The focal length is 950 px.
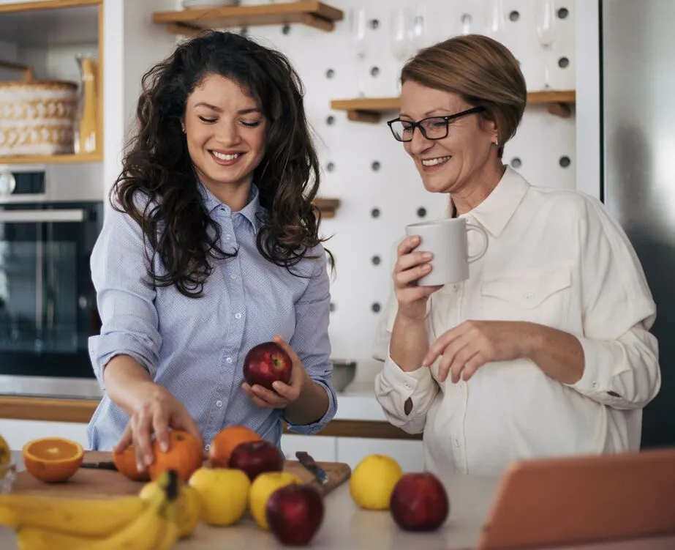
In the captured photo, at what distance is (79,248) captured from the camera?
9.79ft

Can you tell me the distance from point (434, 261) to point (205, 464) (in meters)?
0.48

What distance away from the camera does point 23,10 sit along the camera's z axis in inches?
119

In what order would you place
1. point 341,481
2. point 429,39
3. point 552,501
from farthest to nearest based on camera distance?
1. point 429,39
2. point 341,481
3. point 552,501

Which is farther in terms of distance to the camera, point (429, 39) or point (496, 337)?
point (429, 39)

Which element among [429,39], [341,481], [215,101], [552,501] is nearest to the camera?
[552,501]

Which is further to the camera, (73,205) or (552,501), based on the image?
(73,205)

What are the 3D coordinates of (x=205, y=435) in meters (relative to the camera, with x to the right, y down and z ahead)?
(-0.23, 0.28, 1.68)

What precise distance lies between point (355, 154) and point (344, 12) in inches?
18.4

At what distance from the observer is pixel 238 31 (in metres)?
3.28

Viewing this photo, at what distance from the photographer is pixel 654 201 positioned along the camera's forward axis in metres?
2.36

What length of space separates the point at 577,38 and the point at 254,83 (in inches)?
45.4

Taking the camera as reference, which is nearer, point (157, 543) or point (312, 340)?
point (157, 543)

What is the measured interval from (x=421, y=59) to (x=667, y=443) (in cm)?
120

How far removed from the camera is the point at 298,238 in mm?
1763

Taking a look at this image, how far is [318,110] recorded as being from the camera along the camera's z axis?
125 inches

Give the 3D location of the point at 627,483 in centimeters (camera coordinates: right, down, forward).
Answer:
(27, 20, 89)

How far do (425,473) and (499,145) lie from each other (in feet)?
2.80

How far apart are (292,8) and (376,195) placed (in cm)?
65

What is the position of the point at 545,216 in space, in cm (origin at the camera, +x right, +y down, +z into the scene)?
(39, -11, 176)

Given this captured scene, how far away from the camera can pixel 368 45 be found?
9.43ft

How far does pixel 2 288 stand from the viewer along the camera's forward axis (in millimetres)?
3049

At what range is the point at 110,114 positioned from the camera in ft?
9.50
